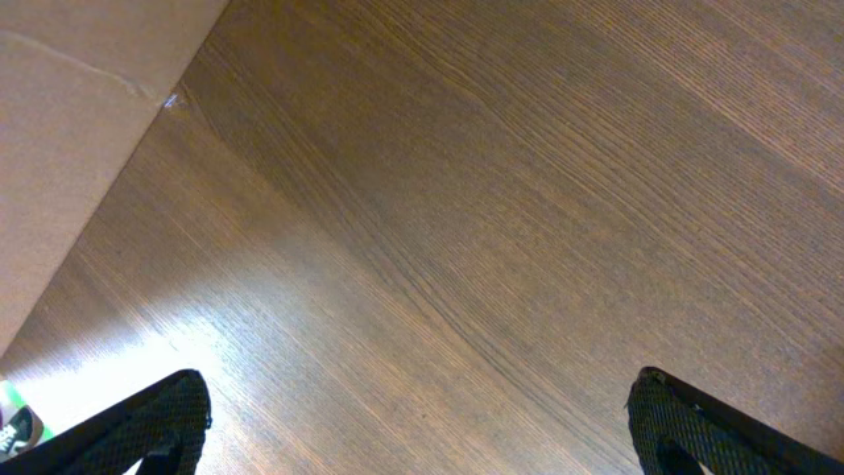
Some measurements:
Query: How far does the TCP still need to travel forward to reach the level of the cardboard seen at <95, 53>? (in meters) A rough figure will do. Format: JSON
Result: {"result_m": 0.32}
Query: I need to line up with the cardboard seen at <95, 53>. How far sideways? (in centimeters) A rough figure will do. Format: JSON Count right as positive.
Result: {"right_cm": -28}
